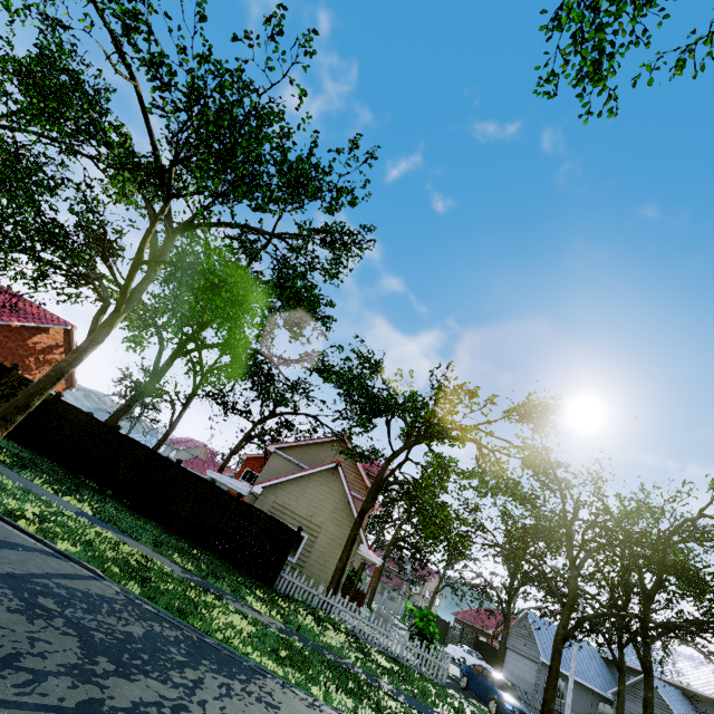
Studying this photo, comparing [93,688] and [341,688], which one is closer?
[93,688]

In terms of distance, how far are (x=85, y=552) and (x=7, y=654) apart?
436 cm

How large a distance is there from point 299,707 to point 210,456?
78.4 metres

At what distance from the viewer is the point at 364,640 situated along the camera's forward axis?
14.3 meters

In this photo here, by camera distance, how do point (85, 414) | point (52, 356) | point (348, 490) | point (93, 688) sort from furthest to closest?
point (52, 356), point (348, 490), point (85, 414), point (93, 688)

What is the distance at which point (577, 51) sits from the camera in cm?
1233

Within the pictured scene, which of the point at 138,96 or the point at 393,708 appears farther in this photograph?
the point at 138,96

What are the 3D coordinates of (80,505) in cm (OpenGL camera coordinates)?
(-850, -458, -1098)

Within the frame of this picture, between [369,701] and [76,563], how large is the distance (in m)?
7.15

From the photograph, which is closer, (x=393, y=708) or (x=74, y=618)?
(x=74, y=618)

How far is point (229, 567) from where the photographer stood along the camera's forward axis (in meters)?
14.1

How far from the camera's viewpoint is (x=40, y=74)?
2300cm

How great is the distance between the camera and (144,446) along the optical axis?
1566cm

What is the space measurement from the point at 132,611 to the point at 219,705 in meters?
2.52

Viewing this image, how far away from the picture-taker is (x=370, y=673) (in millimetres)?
10719

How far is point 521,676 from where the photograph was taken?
1291 inches

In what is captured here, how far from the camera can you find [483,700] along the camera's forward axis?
16.3 meters

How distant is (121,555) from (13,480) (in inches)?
174

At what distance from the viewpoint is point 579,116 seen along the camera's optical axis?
14.2 metres

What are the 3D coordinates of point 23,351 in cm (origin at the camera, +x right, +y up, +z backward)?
(-2154, 32, -2309)

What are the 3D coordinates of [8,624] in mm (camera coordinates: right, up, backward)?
(-4097, -3140, -4195)

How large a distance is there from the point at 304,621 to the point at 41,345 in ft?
81.9

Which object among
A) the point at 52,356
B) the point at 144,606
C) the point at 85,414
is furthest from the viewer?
the point at 52,356
